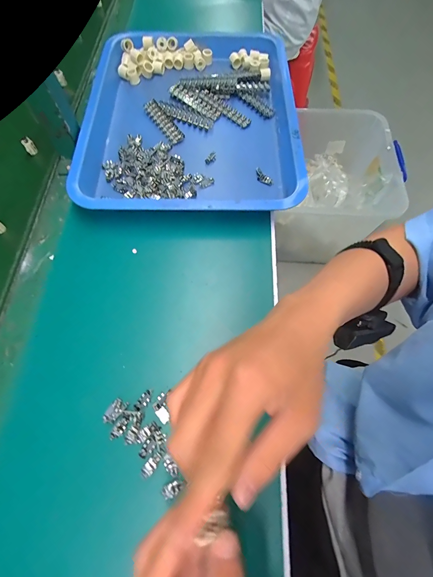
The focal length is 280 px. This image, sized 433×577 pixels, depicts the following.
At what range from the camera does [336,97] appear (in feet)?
5.716

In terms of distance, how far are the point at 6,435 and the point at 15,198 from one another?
1.152 ft

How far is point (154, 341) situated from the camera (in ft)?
1.512

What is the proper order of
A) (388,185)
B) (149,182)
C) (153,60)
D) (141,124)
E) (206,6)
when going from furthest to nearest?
(388,185), (206,6), (153,60), (141,124), (149,182)

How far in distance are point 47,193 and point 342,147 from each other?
3.797 feet

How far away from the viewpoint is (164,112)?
48.8 centimetres

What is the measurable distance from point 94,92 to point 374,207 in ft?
2.812

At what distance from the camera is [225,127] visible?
19.08 inches

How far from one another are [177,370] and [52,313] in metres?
0.208

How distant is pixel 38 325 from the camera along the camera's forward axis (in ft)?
1.187

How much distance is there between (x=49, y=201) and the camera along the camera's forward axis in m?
0.432

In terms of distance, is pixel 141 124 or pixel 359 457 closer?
pixel 359 457

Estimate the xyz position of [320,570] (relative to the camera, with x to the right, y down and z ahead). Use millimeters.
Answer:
(146, 399, 396)

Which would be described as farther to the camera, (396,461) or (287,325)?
(396,461)

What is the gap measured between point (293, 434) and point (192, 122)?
1.623 feet

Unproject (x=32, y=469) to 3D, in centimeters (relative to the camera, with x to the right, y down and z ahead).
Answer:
(-20.7, 20.4, 31.5)

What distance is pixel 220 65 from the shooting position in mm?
568

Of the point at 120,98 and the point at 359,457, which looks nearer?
the point at 359,457

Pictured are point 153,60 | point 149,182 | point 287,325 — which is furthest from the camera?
point 153,60

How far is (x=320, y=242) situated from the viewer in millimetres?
1075

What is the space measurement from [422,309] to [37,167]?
60.5cm

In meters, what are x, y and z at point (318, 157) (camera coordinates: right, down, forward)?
(0.439, -0.566, 1.212)

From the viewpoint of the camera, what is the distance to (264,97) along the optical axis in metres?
0.516
